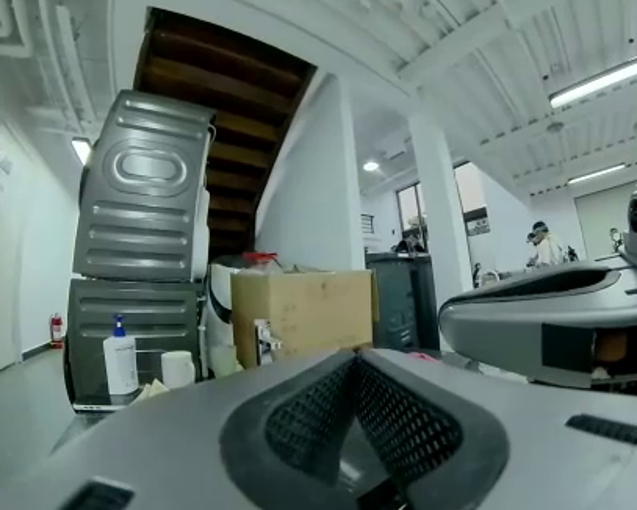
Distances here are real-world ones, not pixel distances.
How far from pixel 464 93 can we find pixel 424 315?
2.349 metres

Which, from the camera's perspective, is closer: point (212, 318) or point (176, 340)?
point (176, 340)

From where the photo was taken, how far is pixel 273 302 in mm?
880

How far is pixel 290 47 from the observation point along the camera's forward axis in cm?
130.2

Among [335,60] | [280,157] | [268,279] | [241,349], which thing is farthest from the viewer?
[280,157]

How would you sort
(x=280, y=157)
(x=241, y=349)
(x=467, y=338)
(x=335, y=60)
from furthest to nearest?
(x=280, y=157) → (x=335, y=60) → (x=241, y=349) → (x=467, y=338)

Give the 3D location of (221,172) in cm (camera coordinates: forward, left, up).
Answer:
(213.9, 93.4, 76.1)

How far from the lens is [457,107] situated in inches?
83.51

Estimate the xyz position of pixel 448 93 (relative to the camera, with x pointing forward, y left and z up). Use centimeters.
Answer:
(192.1, -131.6, 169.6)

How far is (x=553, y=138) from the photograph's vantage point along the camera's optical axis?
235.7 cm

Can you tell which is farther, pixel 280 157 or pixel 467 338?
pixel 280 157

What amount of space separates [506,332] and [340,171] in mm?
1544

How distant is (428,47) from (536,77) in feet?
4.203

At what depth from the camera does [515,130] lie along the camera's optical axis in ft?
7.741

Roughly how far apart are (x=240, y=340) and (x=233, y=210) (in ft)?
5.164

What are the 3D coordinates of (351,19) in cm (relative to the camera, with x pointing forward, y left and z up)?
(125.4, -17.8, 170.8)

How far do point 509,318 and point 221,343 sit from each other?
1.786 metres

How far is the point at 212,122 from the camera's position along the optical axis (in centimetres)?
111.4

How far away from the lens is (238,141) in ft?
6.501

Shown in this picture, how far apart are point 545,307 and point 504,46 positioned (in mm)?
2645

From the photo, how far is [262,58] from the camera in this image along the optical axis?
146.3cm

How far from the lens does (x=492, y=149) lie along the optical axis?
272.4 centimetres
